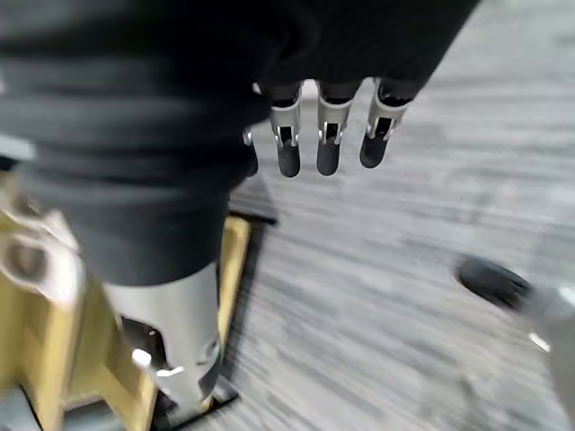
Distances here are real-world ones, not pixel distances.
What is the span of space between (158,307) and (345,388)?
0.710m

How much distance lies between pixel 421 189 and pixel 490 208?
0.410 feet

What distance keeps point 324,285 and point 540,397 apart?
42.7 cm

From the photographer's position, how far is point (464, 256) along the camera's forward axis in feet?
1.805

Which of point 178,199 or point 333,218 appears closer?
point 178,199

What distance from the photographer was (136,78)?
0.042 m

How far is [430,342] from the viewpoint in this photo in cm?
56.9

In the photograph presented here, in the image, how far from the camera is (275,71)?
0.067 m

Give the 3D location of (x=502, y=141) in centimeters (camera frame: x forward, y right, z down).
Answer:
(53.3, 43.0, -16.6)

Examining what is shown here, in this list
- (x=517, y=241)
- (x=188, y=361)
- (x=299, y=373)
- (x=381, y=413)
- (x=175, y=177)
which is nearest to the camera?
(x=175, y=177)

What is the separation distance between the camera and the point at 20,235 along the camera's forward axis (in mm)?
509

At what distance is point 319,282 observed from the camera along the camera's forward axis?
71.9cm

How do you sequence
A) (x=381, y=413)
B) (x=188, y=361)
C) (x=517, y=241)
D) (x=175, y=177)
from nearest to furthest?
(x=175, y=177) → (x=188, y=361) → (x=517, y=241) → (x=381, y=413)

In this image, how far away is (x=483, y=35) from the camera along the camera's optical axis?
0.559 m

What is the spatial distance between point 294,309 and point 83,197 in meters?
0.744

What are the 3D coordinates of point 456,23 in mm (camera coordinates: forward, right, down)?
(61, 39, -44)

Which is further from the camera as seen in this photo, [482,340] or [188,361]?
[482,340]

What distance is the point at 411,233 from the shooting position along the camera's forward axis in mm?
607

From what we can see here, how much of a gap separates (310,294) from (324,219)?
0.647 feet

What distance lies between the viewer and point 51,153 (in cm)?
4.7

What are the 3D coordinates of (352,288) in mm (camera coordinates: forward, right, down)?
(669, 184, 141)

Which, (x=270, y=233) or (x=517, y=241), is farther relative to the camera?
(x=270, y=233)

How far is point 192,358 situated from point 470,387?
2.104 feet
